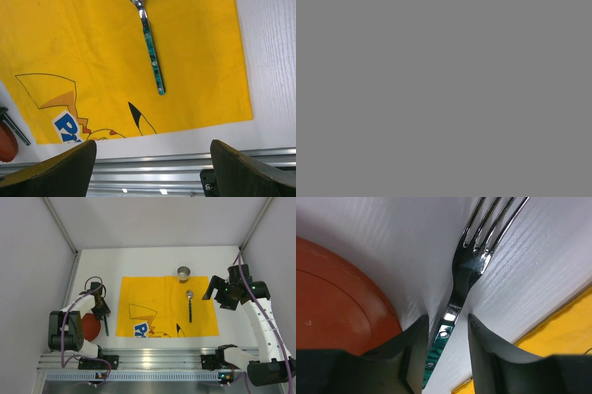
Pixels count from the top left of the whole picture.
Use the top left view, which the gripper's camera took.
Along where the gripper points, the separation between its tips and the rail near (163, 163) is 4.5 in.
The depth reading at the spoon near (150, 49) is 12.6 in.
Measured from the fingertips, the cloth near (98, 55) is 10.7 in away.
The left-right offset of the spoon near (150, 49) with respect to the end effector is 0.3 in left.
